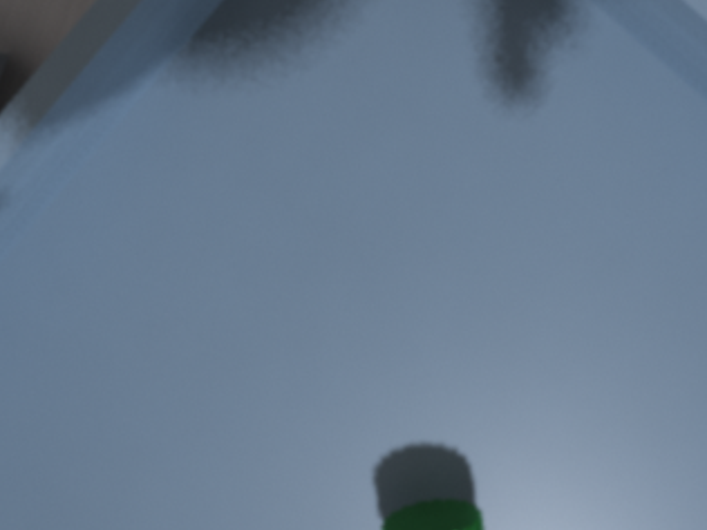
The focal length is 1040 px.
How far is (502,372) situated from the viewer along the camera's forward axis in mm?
257

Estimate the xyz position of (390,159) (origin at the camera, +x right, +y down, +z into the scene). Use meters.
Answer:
(0.009, -0.026, 0.250)

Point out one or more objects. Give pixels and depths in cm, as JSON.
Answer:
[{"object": "bin", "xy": [412, 298], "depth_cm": 25.5}]

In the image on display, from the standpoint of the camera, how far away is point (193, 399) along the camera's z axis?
0.858 feet

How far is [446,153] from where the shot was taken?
9.82 inches

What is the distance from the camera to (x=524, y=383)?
0.843ft

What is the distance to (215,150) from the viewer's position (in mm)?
252

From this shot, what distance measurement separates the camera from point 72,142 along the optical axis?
0.750 feet

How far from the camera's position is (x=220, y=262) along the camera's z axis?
25.6cm

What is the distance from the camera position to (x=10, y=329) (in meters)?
0.261
